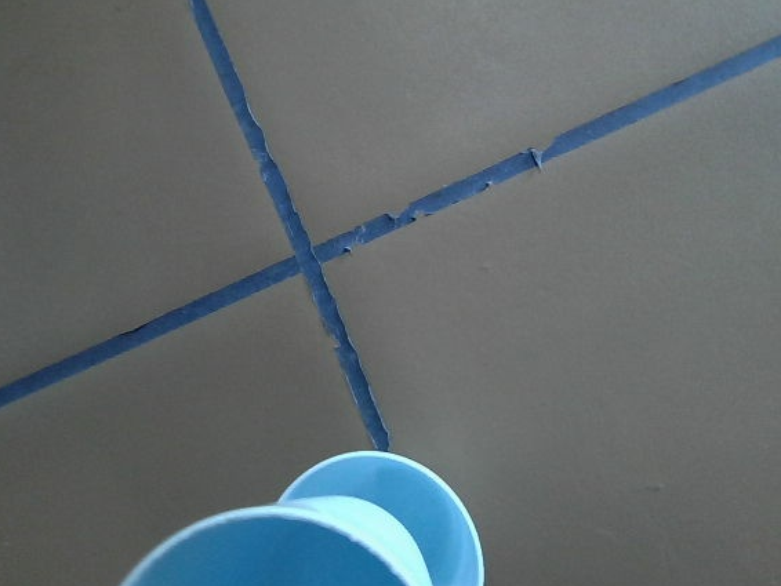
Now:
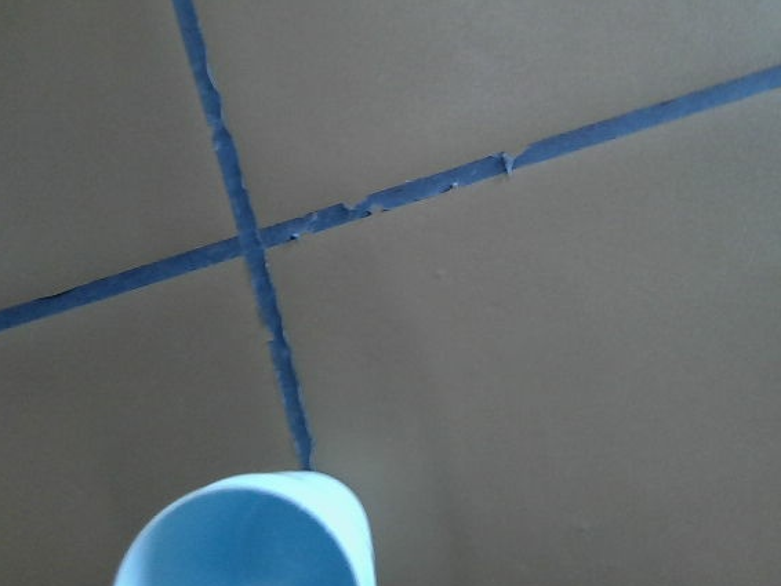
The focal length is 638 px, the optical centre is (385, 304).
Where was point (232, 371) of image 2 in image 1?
[304, 381]
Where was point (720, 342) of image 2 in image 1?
[763, 298]
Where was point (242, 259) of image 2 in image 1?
[301, 276]
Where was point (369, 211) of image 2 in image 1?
[413, 217]
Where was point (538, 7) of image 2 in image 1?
[547, 12]
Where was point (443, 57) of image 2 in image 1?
[464, 68]
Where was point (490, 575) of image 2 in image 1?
[572, 546]
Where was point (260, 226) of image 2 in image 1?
[313, 244]
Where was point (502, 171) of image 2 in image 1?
[533, 165]
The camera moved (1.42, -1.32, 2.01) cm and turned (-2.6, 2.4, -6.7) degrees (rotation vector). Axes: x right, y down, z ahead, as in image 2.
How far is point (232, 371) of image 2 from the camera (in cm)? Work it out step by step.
Same point in image 1: (304, 381)
Lens distortion: small
With the camera's turn undone = (304, 381) rotated by (2.6, -2.4, 6.7) degrees = (270, 341)
Disparity in x = 270 - 232 = 38 px
Pixels from centre = 270 - 385 = -115 px
Depth = (focal length * move right - pixels from centre * move ahead) / disparity = (638 * 1.42 - (-115) * 2.01) / 38 = (905.96 - (-231.15)) / 38 = 1137.11 / 38 = 29.9 cm
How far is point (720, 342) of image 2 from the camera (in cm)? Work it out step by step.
Same point in image 1: (763, 298)
Lens distortion: small
With the camera's turn undone = (763, 298) rotated by (2.6, -2.4, 6.7) degrees = (728, 311)
Disparity in y = 311 - 342 = -31 px
Pixels from centre = 311 - 304 = 7 px
Depth = (focal length * move down - pixels from centre * move ahead) / disparity = (638 * (-1.32) - 7 * 2.01) / (-31) = (-842.16 - 14.07) / (-31) = -856.23 / (-31) = 27.6 cm
